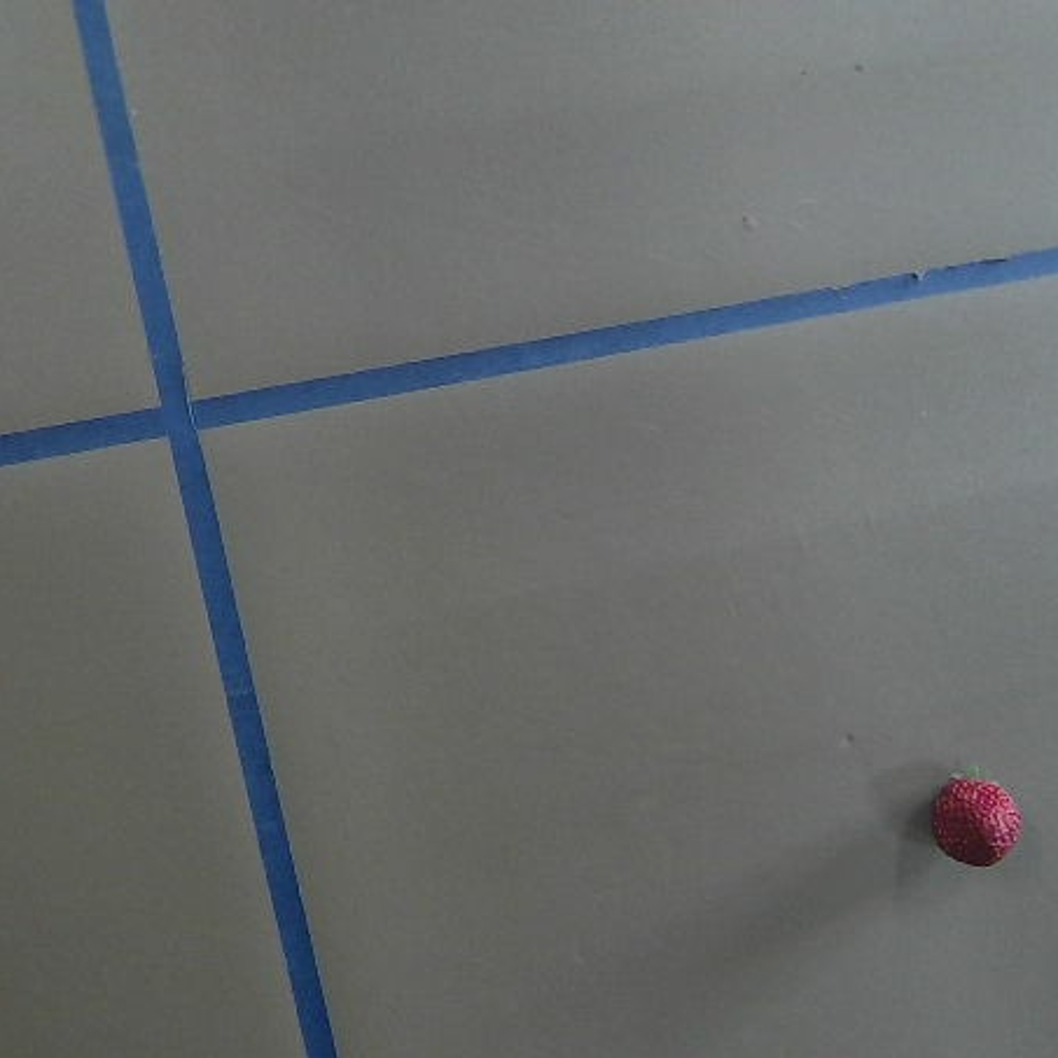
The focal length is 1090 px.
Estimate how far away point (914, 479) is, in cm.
40.0
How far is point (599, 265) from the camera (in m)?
0.381
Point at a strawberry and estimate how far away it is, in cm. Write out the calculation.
Position in the image: (975, 816)
Endpoints: (965, 863), (986, 782)
Size in the image = √((986 - 965)² + (863 - 782)²) = 84 px
Physical size ≈ 2.9 cm
Distance from the camera = focal length × physical size / size in the image = 1090 × 2.9 / 84 = 37.6 cm
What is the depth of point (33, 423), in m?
0.352
